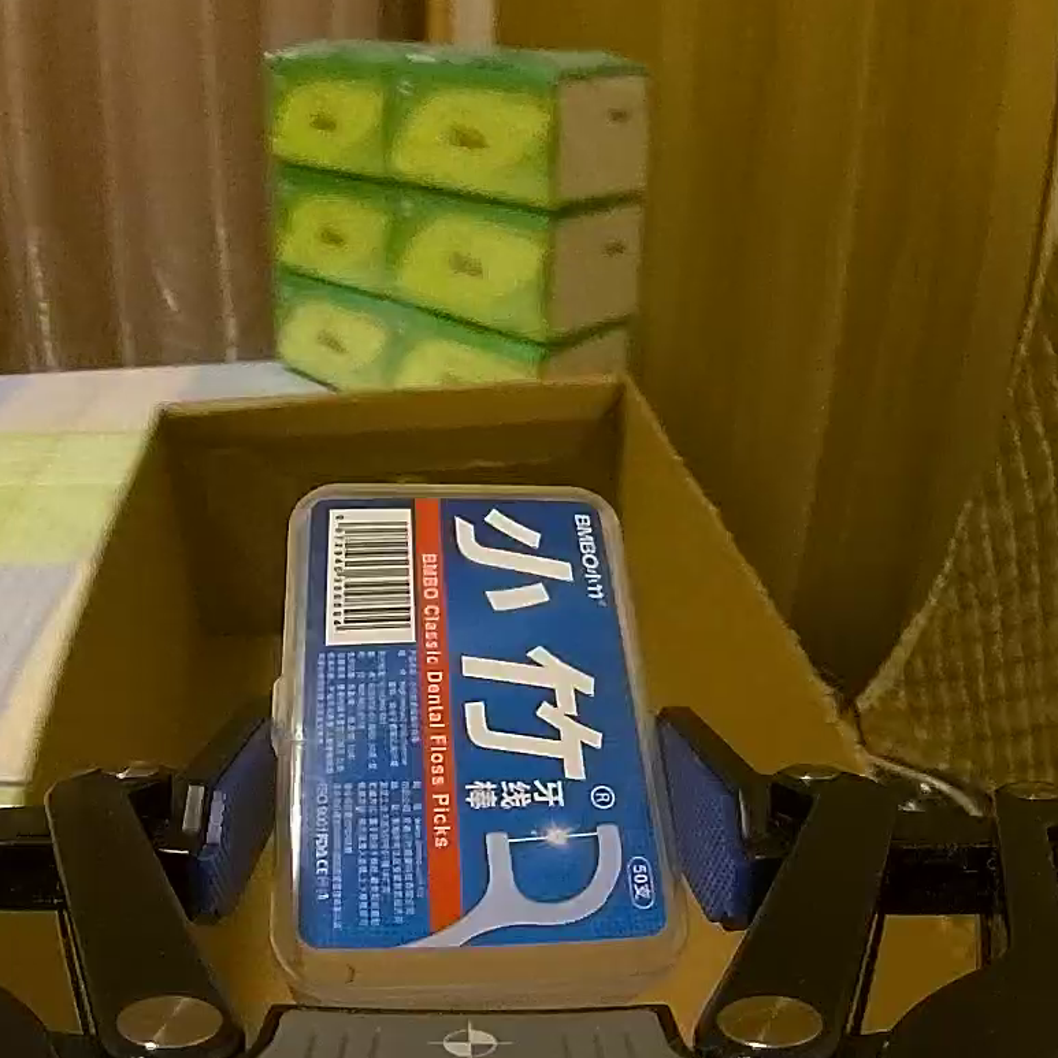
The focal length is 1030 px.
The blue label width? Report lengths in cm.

roughly 4.3 centimetres

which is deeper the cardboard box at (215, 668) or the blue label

the cardboard box

